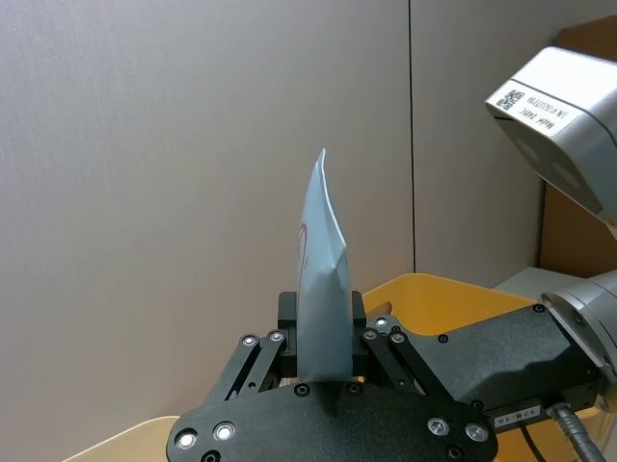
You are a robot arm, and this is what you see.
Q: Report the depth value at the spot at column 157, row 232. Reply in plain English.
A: The depth is 14.7 inches.
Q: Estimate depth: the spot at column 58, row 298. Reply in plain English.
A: 13.1 inches, roughly.
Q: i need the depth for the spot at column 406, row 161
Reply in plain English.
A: That's 22.6 inches.
